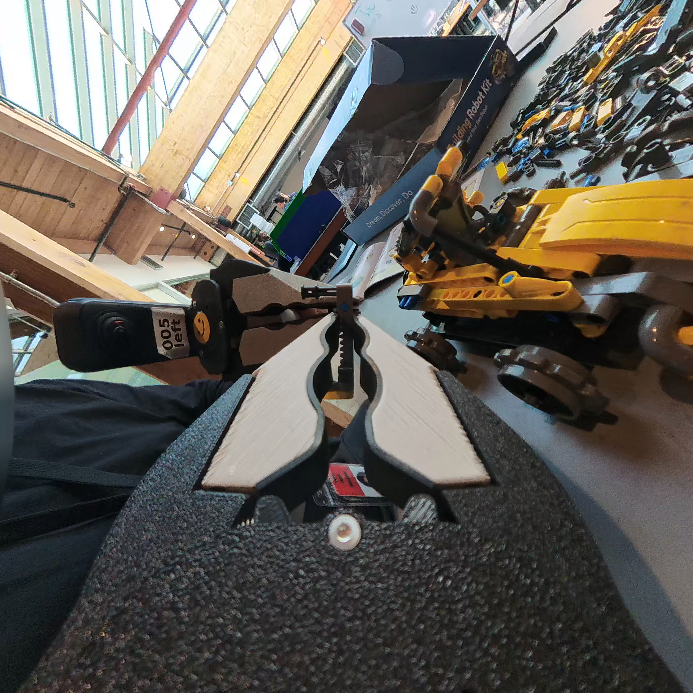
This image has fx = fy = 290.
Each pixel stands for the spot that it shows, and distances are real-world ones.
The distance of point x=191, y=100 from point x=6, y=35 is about 1.8 meters.
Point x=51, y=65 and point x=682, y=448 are 6.3 meters apart.
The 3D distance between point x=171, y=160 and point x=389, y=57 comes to 5.5 meters.
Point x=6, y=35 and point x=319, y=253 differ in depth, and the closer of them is point x=319, y=253.
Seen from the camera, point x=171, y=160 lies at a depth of 4.4 meters.
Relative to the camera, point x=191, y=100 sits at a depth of 4.3 meters.
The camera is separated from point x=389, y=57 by 0.4 meters.
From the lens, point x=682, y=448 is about 0.1 meters away.
